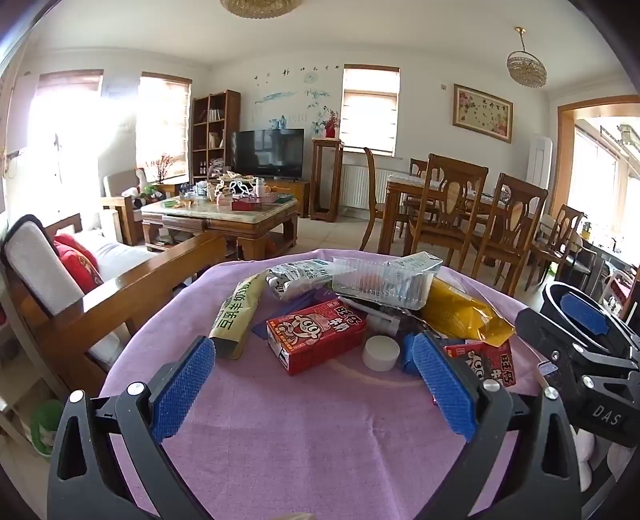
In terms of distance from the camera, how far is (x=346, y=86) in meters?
2.884

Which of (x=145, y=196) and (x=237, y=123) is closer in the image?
(x=145, y=196)

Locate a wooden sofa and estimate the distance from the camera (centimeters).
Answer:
(110, 305), 51.0 centimeters

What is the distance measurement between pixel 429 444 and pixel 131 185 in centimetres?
369.8

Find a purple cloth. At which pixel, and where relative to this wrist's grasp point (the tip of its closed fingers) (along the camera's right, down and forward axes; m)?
(280, 440), offset (-0.024, 0.090, 0.015)

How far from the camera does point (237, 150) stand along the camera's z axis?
11.269 ft

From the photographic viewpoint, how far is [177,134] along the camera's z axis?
317.2 cm

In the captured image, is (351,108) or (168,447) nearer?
(168,447)

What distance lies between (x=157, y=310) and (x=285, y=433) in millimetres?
725

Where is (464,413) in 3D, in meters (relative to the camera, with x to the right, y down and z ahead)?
(0.048, 0.047, 0.058)

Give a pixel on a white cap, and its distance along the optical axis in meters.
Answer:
[381, 353], 0.216 meters

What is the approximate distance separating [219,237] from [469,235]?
5.192ft

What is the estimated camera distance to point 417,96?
2625 mm

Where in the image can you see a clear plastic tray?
(380, 282)

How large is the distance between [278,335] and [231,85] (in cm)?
466.3

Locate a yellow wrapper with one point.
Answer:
(464, 314)

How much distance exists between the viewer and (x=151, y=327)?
0.229 meters

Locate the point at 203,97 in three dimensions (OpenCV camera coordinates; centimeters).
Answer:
(-188.0, -289.1, 313.2)

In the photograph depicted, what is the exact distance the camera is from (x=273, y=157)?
130.52 inches

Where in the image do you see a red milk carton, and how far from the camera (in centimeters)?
[316, 334], 21.4 centimeters

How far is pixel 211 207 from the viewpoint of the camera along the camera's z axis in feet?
6.101

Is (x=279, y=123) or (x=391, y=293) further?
(x=279, y=123)

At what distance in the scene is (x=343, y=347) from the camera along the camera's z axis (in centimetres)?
22.7
